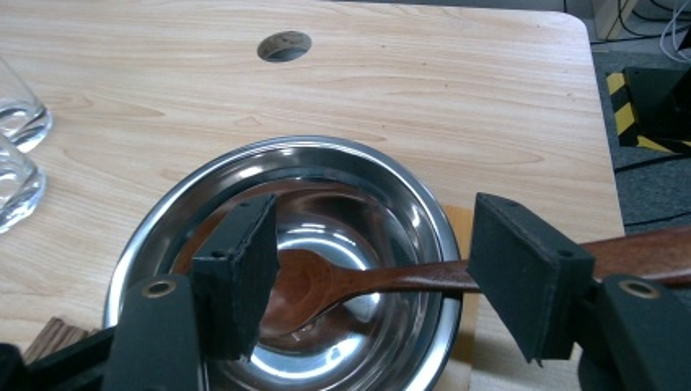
Need the closer of the spot at (170, 176) and the spot at (261, 375) to the camera.
a. the spot at (261, 375) b. the spot at (170, 176)
a

How far is it from the dark wooden spoon at pixel (326, 285) over to the spot at (261, 375)?
a. 0.16 meters b. 0.05 meters c. 0.09 meters
b

how far between the steel bowl at pixel (149, 238) and the spot at (409, 298)
a. 0.11 meters b. 0.20 meters
a

Work out which of the steel bowl at pixel (149, 238) and the spot at (618, 127) is closer to the camera.
a. the spot at (618, 127) b. the steel bowl at pixel (149, 238)
b

Is it the spot at (611, 131) or the spot at (409, 298) that's farther from the camera?
a. the spot at (409, 298) b. the spot at (611, 131)
b

So how far away from us is the dark wooden spoon at pixel (326, 285) in this picture?
a. 0.16 meters b. 0.08 meters
a

